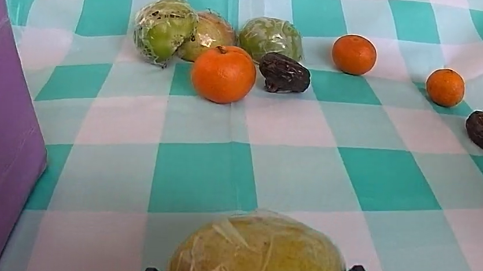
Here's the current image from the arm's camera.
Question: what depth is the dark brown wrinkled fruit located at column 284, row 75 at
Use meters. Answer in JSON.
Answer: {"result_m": 0.255}

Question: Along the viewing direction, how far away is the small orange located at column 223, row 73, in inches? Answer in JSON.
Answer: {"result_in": 9.2}

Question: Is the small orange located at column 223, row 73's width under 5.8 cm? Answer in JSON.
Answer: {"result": true}

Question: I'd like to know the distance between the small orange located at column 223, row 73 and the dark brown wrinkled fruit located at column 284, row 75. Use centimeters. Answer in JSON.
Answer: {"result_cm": 4.9}

